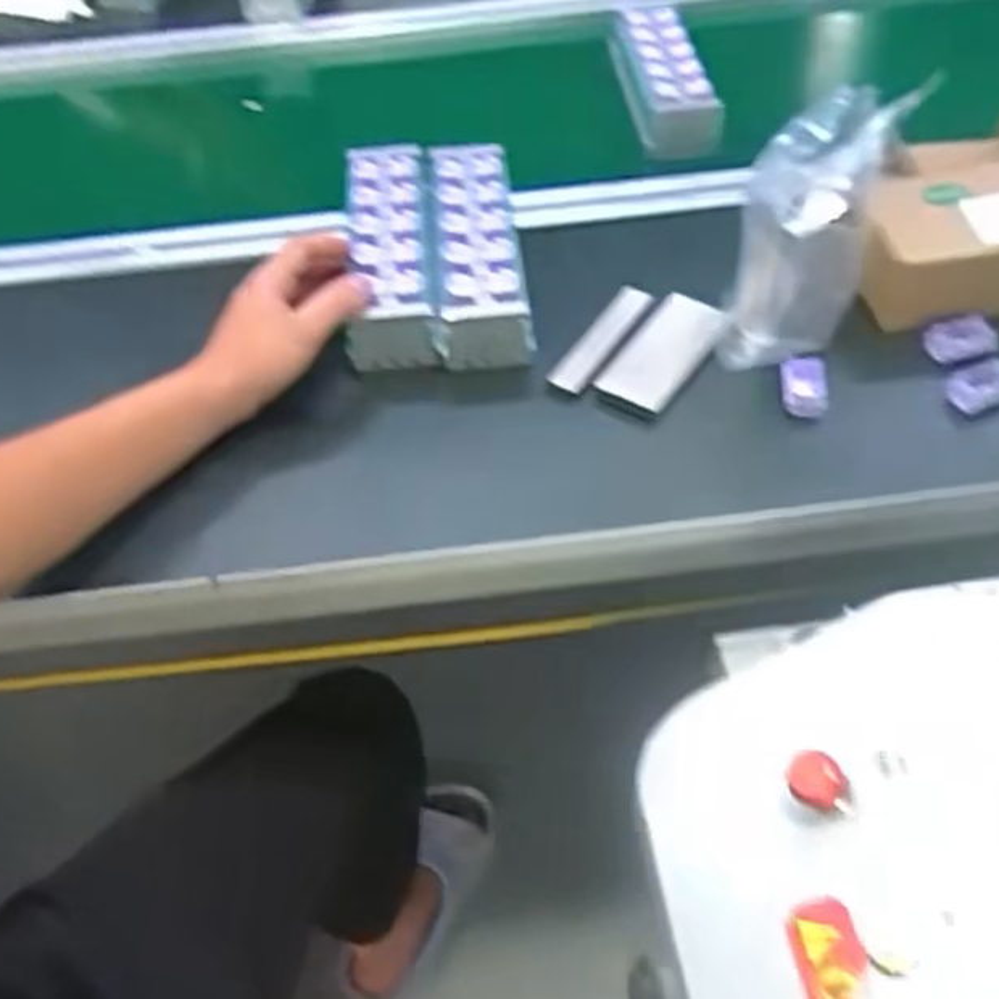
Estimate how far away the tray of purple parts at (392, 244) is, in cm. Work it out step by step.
Opposite edges: (378, 146), (394, 371)
True span ≈ 15.1 cm
Span in pixels = √((394 − 378)² + (371 − 146)²) = 226 px
Focal length ≈ 1030 px
Distance = focal length × true span ÷ span in pixels = 1030 × 15.1 ÷ 226 = 68.8 cm
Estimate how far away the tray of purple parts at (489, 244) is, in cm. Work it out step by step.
Opposite edges: (473, 144), (489, 369)
True span ≈ 15.4 cm
Span in pixels = √((489 − 473)² + (369 − 144)²) = 226 px
Distance = focal length × true span ÷ span in pixels = 1030 × 15.4 ÷ 226 = 70.2 cm
